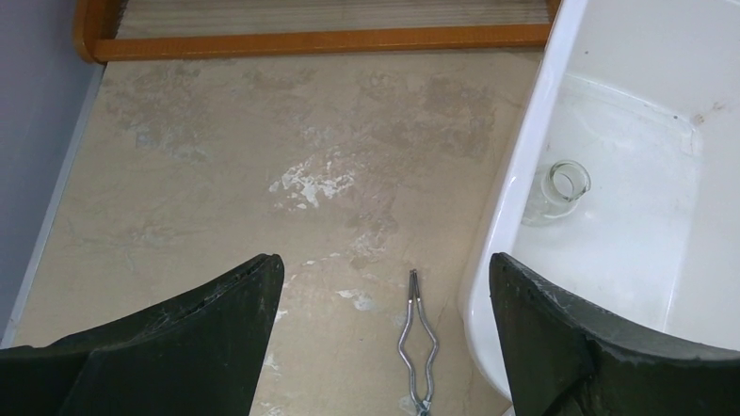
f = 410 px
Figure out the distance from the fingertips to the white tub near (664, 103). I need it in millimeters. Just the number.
404
